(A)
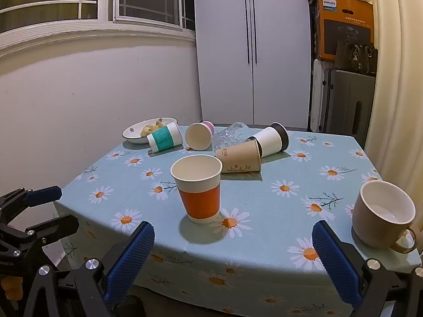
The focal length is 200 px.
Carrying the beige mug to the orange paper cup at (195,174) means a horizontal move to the left in the frame.
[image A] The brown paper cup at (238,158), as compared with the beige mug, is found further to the left in the image.
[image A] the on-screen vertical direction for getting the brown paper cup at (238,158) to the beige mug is down
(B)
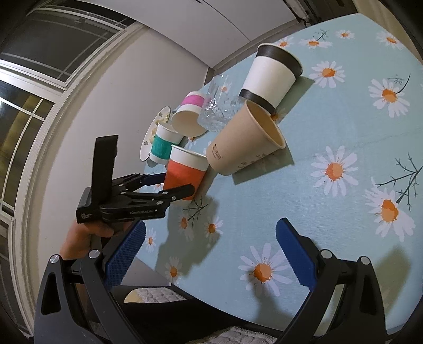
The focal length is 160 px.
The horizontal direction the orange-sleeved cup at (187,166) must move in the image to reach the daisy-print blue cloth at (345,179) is right.
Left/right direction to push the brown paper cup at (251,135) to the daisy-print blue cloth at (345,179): right.
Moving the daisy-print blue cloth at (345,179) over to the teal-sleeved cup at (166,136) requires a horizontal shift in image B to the left.
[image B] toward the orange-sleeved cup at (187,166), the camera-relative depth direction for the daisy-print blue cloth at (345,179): farther
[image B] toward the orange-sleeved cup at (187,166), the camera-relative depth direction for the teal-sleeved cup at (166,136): closer
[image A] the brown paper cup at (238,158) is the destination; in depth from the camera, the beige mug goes farther
